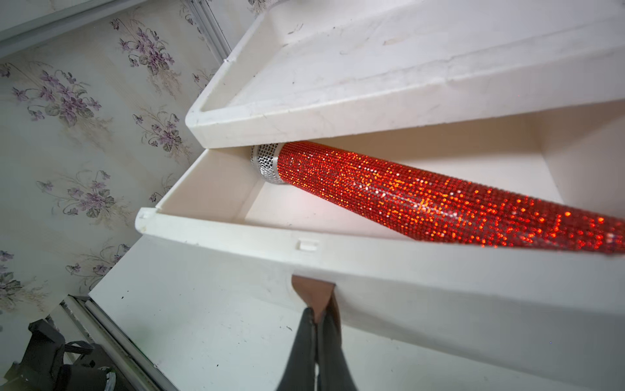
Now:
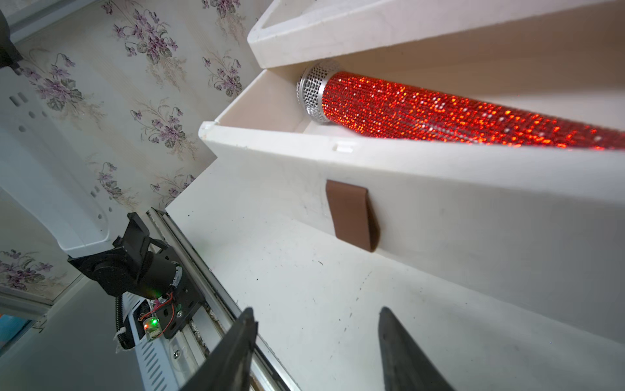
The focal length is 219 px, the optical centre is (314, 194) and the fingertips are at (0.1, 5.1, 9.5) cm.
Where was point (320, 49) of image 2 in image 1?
[264, 136]
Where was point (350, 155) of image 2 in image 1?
[314, 255]
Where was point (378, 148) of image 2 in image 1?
[342, 247]
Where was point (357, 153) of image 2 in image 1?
[322, 252]
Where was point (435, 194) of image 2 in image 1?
[403, 291]
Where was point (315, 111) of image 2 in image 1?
[269, 172]
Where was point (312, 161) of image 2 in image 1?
[275, 261]
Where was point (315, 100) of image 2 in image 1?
[270, 162]
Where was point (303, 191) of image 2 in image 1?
[266, 279]
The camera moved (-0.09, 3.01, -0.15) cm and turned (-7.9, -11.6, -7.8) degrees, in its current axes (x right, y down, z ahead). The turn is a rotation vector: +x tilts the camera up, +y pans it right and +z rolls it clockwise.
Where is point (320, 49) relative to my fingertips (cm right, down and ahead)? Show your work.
In image 1: (264, 136)
Lens distortion: small, but non-square pixels can throw off triangulation
Depth ≈ 14.0 cm
Right of the camera ≈ 0.4 cm
Down from the camera ≈ -8.6 cm
Offset = (right, down, depth) - fingertips = (0.4, -8.6, 14.0) - (0.1, 5.1, 9.5) = (0.3, -13.7, 4.5) cm
Between the fingers? no
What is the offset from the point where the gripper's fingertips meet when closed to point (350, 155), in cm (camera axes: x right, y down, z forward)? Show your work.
In image 1: (314, 255)
Lens distortion: small, but non-square pixels can throw off triangulation
Depth ≈ 9.1 cm
Right of the camera = (x - centre x) · depth / focal length = (350 - 314) · 9.1 / 219 = 1.5 cm
Down from the camera = (y - centre y) · depth / focal length = (155 - 194) · 9.1 / 219 = -1.6 cm
Offset = (right, down, depth) - fingertips = (1.5, -1.6, 9.1) - (0.1, 5.1, 9.5) = (1.4, -6.7, -0.4) cm
Between the fingers? no
